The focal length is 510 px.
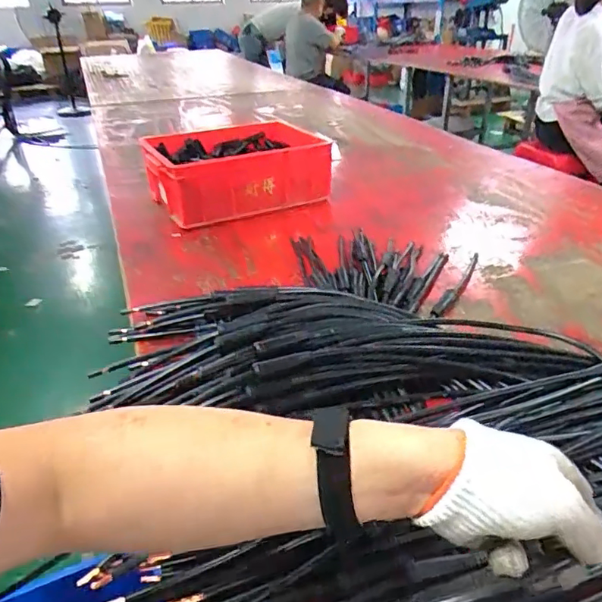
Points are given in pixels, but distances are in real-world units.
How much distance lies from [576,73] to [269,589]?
8.143ft

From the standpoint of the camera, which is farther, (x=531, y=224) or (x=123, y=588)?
(x=531, y=224)

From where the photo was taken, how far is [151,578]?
453 millimetres

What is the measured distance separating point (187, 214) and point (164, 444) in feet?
3.055

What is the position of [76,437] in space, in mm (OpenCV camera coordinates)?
(-142, 86, 323)

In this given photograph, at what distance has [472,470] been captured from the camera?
312 millimetres

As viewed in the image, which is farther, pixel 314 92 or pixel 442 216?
pixel 314 92

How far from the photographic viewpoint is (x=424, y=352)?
659mm

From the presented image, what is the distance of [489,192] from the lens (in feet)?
4.494

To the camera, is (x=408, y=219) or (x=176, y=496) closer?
(x=176, y=496)

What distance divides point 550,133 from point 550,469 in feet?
8.530

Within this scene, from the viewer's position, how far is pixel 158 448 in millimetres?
322

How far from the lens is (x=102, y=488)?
309 mm

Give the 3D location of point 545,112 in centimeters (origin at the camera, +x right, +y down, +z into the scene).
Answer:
(115.7, -89.1, 240.9)

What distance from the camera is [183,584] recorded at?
17.69 inches

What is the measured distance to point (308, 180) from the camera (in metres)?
1.221

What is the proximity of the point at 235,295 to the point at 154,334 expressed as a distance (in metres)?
0.141

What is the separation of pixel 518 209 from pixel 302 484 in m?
1.144

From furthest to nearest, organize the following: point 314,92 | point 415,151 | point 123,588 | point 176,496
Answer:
point 314,92
point 415,151
point 123,588
point 176,496

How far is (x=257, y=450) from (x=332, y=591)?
0.162m

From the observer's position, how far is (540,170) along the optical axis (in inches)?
60.25

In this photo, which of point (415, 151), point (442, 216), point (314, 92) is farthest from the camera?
point (314, 92)

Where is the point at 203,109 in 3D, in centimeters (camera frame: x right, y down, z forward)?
(-42.6, -83.7, 222.5)
